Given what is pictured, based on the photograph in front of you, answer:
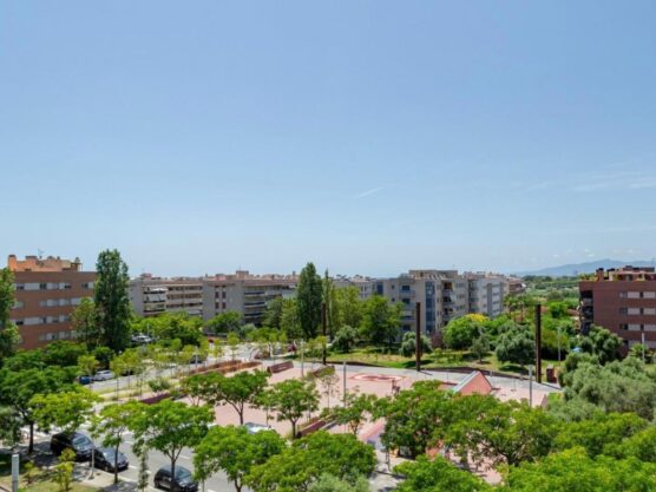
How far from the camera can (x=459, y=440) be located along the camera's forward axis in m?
18.9

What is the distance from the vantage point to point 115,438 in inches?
973

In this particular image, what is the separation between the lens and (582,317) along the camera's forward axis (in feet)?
206

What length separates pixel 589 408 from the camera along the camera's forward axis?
72.0ft

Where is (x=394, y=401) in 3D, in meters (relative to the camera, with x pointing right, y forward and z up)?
(3.19, 22.92, -7.34)

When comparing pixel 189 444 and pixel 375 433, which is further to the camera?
pixel 375 433

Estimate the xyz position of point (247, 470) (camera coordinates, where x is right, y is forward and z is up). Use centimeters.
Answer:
(-273, 1760, -781)

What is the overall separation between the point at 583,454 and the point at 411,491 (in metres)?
5.82

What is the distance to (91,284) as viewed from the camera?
225ft

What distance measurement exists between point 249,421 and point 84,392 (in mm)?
11536

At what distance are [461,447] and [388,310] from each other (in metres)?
48.0

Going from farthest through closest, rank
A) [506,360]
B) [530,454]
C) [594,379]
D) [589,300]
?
[589,300], [506,360], [594,379], [530,454]

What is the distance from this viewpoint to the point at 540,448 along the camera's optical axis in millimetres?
17857

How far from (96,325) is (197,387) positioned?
30.3 metres

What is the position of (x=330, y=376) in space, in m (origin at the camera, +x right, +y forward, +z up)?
(0.39, 40.98, -10.86)

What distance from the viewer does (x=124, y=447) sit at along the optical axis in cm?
3057

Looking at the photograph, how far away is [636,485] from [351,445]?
9007 mm

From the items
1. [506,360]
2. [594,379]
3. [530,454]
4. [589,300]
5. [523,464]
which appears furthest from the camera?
[589,300]

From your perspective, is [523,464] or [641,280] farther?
[641,280]

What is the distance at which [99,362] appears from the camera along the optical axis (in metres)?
52.5

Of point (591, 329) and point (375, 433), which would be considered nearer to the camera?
point (375, 433)

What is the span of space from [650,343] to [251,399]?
163ft

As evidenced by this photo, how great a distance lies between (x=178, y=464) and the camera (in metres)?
26.9
